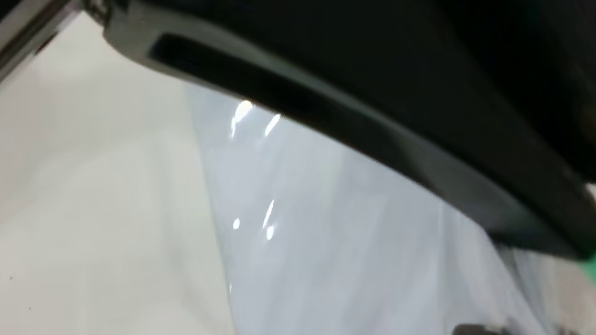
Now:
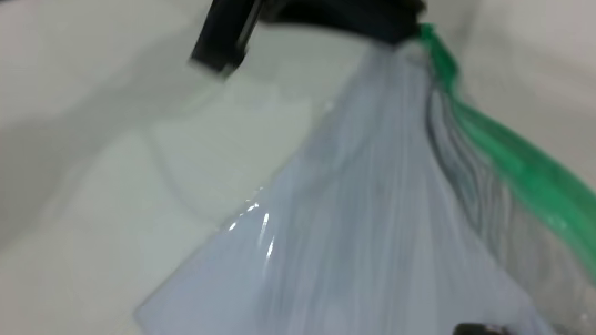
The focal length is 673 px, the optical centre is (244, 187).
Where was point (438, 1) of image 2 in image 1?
out of view
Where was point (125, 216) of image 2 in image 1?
[165, 82]
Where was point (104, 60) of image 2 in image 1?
out of view
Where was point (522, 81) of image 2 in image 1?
out of view
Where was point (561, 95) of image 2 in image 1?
out of view
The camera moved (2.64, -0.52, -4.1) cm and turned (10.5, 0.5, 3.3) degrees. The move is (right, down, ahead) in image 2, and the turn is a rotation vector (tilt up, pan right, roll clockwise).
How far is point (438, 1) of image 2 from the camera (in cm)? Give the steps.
Match in image 1: out of view, so can't triangulate
Depth by eye ≈ 38.7 cm
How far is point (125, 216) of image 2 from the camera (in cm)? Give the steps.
Match in image 1: (165, 82)
Lens distortion: small
With the camera's turn undone = (165, 82) rotated by (-10.5, -0.5, -3.3) degrees = (158, 211)
Parallax in x = 158 - 125 = 33 px
Pixels from centre = 158 - 244 = -86 px
Depth = (focal length × move right - pixels from centre × move ahead) / parallax = (673 × 2.64 - (-86) × (-4.1)) / 33 = (1776.72 - 352.6) / 33 = 1424.12 / 33 = 43.2 cm
